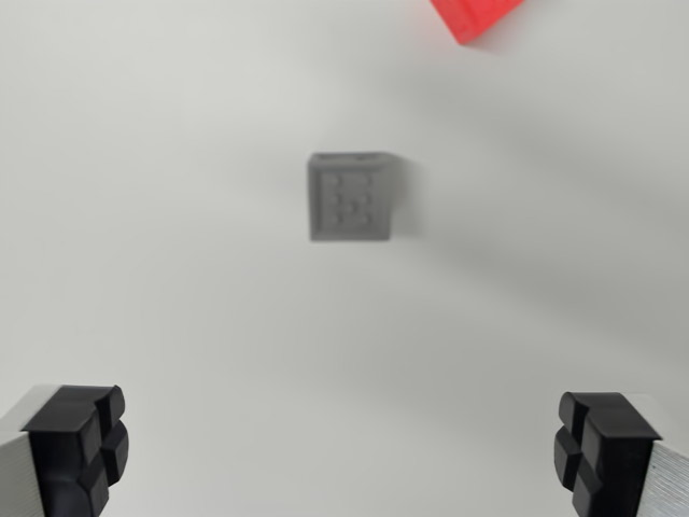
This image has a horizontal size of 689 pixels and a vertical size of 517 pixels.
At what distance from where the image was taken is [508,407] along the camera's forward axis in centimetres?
46.0

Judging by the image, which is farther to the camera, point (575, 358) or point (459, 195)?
point (575, 358)

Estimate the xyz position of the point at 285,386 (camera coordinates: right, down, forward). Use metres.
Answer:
(-0.057, 0.105, 0.454)

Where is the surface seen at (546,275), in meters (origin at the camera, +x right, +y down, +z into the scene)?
(0.150, 0.012, 0.426)

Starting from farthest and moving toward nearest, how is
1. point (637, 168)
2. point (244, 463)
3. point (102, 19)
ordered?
point (244, 463) > point (637, 168) > point (102, 19)

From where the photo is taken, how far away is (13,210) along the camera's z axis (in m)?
0.413

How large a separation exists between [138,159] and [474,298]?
0.276 m

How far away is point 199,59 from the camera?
1.256ft

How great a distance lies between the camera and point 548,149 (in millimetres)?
399

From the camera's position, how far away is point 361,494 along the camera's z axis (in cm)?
48.5

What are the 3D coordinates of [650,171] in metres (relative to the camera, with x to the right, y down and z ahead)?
(0.218, -0.065, 0.404)

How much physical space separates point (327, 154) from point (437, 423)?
0.799 ft

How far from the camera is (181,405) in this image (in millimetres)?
459

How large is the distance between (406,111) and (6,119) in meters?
0.287

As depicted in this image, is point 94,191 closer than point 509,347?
Yes

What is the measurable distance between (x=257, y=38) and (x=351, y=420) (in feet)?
1.013

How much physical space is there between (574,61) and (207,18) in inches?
10.04

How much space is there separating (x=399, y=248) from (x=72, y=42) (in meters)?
0.273

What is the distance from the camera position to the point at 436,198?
0.409 m

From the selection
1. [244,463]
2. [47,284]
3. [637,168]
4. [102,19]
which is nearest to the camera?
[102,19]

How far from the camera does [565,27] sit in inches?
14.78

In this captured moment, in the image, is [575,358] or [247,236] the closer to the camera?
[247,236]

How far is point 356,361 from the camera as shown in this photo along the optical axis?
448 millimetres
